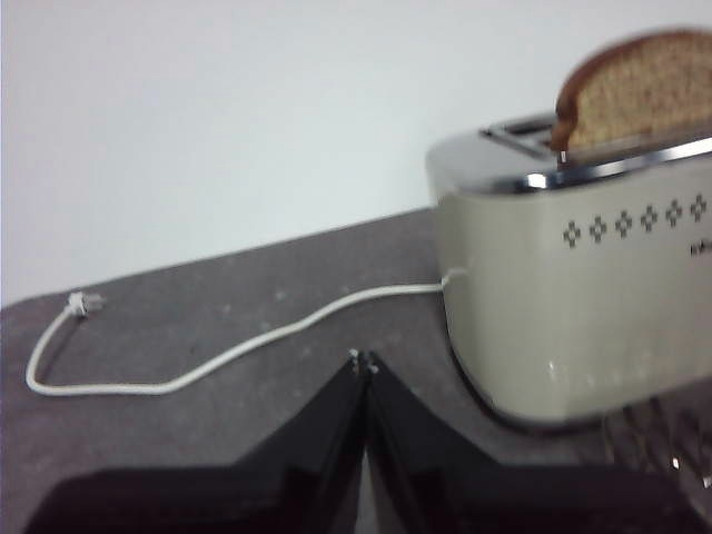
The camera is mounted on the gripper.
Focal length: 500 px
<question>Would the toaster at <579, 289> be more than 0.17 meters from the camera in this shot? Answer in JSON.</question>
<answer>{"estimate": true}</answer>
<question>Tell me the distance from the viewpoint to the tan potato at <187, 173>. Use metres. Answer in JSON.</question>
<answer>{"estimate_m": null}</answer>
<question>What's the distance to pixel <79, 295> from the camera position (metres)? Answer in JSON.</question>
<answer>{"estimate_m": 0.67}</answer>
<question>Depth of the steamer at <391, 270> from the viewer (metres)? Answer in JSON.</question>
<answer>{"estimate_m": null}</answer>
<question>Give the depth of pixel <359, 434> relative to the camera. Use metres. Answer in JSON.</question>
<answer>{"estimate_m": 0.12}</answer>
